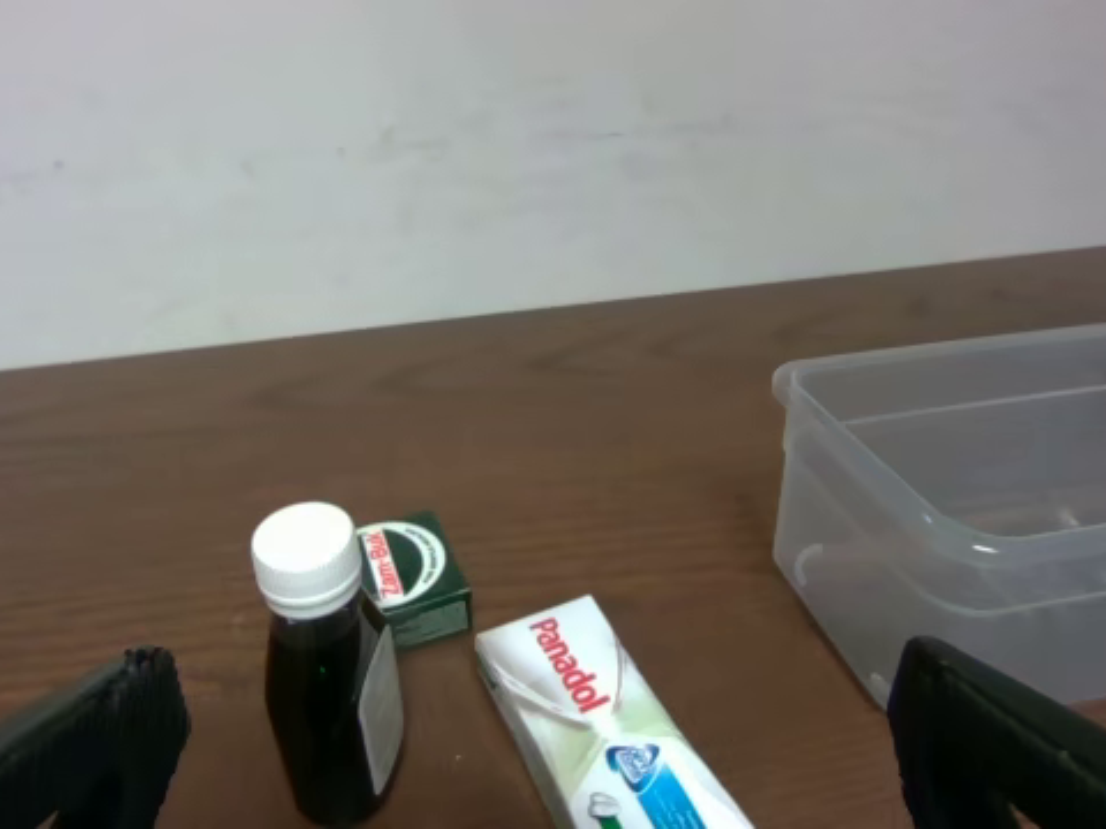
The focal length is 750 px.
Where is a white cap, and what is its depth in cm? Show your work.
Location: (307, 544)
Opposite edges: (294, 505), (320, 612)
Apparent span = sqrt((320 - 294)^2 + (612 - 505)^2) = 110 px
True span ≈ 3.2 cm
Depth = focal length * true span / apparent span = 750 * 3.2 / 110 = 21.8 cm
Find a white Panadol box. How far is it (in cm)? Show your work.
Location: (623, 779)
Opposite edges: (538, 783), (657, 700)
Apparent span = sqrt((657 - 538)^2 + (783 - 700)^2) = 145 px
True span ≈ 4.8 cm
Depth = focal length * true span / apparent span = 750 * 4.8 / 145 = 24.8 cm
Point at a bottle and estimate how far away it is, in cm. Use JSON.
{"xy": [332, 687], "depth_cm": 21.9}
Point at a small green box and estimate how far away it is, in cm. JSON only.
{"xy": [418, 590], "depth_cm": 31.2}
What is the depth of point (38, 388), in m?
0.537
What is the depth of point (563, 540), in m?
0.378
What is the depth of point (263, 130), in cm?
52.5
